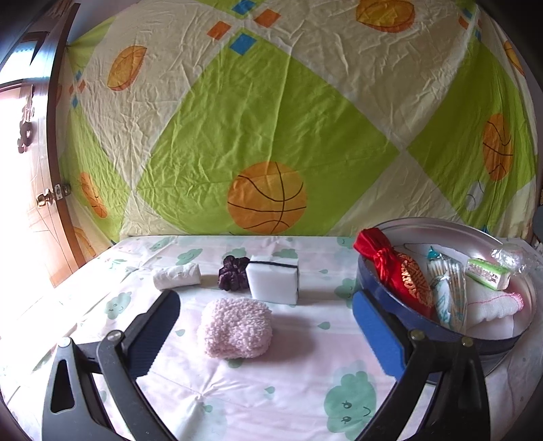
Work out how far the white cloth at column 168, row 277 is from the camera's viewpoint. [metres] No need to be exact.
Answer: 0.28 m
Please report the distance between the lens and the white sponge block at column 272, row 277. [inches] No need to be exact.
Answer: 9 in
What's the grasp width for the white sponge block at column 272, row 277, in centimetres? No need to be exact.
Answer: 6 cm
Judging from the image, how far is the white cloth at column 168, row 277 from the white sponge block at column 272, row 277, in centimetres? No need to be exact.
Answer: 16 cm
